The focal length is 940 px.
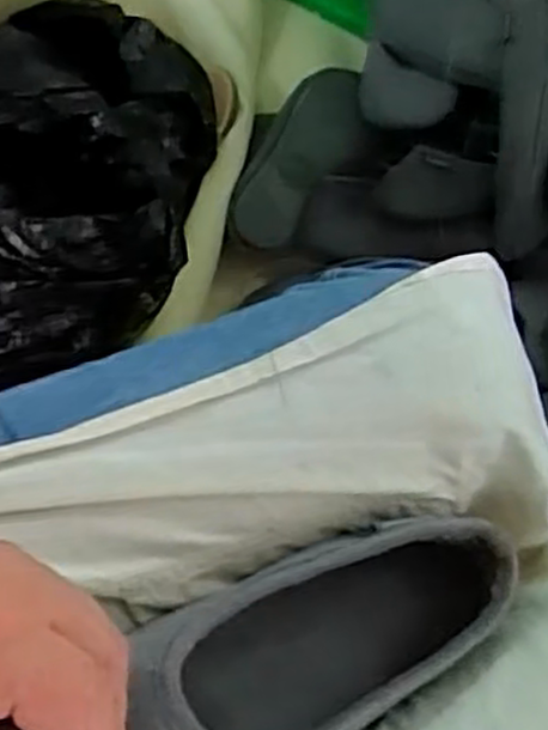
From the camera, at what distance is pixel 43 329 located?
610 millimetres

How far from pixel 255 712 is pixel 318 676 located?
2.9 cm

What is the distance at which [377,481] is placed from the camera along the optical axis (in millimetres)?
396

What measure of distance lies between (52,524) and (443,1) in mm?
654

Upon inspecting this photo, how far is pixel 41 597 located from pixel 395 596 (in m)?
0.17

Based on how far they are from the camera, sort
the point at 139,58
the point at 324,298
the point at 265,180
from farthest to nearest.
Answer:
the point at 265,180, the point at 139,58, the point at 324,298

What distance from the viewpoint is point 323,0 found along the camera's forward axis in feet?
3.33

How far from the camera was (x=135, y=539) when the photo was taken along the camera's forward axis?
38.2 cm

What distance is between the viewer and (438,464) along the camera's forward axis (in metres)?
0.40

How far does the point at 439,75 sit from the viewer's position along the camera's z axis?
2.858ft

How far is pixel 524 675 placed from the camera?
374 millimetres

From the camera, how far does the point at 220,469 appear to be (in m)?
0.39

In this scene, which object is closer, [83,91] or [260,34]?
[83,91]

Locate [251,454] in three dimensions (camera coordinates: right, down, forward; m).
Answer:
(-0.009, 0.035, 0.387)

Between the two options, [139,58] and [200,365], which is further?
[139,58]

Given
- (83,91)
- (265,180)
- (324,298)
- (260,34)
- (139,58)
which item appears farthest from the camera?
(260,34)

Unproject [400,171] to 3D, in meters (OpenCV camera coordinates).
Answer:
(0.114, -0.174, 0.833)

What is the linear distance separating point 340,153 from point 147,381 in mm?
533

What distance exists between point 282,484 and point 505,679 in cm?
11.4

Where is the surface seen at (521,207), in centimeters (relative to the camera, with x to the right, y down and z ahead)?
(21.2, -13.5, 79.5)

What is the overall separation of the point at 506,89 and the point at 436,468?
0.50 m

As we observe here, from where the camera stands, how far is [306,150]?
87.0 centimetres

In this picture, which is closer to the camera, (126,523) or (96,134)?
(126,523)
